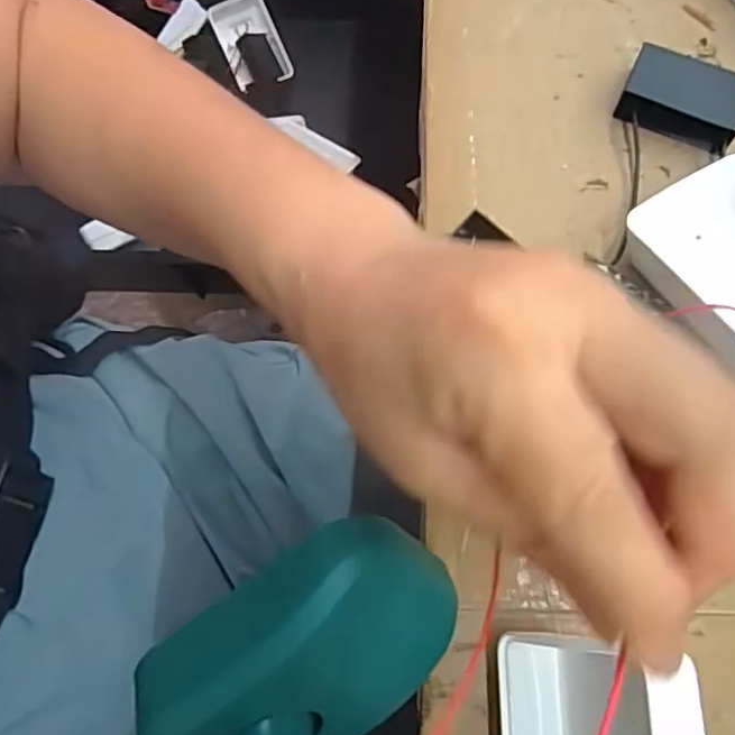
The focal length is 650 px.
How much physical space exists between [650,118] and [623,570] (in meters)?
0.213

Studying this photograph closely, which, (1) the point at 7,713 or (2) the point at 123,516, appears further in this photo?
(2) the point at 123,516

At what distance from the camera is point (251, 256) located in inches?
7.40

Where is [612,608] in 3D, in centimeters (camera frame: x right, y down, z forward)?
(4.6, 4.4, 12.4)

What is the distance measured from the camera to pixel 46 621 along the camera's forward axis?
1.006 ft

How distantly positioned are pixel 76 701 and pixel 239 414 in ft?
0.556

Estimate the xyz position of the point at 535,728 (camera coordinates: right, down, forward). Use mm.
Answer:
(52, 110, 209)

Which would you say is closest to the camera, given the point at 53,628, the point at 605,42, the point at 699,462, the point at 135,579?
the point at 699,462

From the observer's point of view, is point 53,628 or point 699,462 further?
point 53,628

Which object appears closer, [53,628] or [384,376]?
[384,376]

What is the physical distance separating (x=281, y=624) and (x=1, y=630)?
181 millimetres

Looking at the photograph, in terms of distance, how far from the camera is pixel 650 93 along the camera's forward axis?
251mm

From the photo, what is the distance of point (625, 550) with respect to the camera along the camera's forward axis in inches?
4.74

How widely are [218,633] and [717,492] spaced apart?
13.2 centimetres

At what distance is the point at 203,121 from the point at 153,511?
0.725ft

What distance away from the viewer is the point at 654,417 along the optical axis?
0.123 metres

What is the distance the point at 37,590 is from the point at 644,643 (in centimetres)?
27.1

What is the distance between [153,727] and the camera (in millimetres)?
181

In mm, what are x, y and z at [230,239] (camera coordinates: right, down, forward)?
(-40, -39, 194)

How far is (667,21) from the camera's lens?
282 mm

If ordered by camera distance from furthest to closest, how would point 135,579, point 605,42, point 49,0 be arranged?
1. point 135,579
2. point 605,42
3. point 49,0

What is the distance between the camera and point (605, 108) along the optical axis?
27.1cm

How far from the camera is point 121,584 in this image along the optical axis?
1.102 ft
